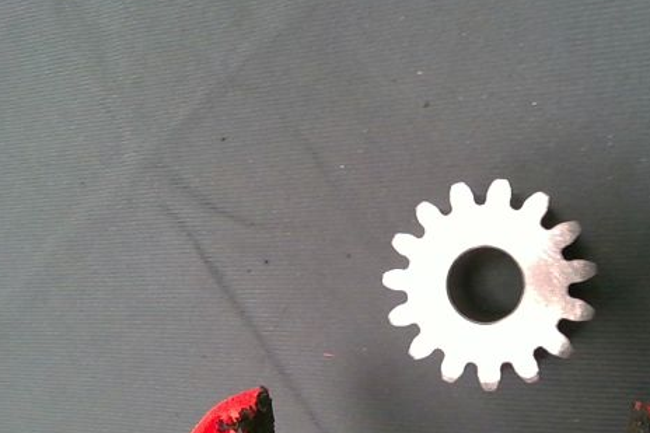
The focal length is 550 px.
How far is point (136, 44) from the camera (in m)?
0.15
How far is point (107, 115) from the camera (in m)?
0.16
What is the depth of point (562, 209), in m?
0.12
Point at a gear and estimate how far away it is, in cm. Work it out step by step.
Pixel: (472, 226)
Endpoints: (442, 352), (548, 200)
Size in the image = √((548 - 442)² + (352 - 200)²) = 185 px
Physical size ≈ 3.5 cm
Distance from the camera = focal length · physical size / size in the image = 550 · 3.5 / 185 = 10.4 cm
